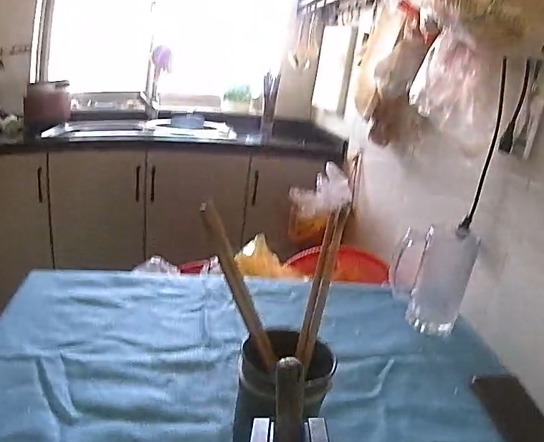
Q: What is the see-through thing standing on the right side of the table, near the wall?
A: A clear mug with a handle
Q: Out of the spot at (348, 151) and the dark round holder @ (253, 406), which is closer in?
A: the dark round holder @ (253, 406)
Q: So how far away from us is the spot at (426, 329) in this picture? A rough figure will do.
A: 625 millimetres
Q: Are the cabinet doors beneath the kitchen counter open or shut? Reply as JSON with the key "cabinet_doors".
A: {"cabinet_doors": "shut"}
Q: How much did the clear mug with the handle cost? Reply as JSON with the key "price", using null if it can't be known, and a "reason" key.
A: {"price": null, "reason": "The photo doesn't show what the mug cost."}
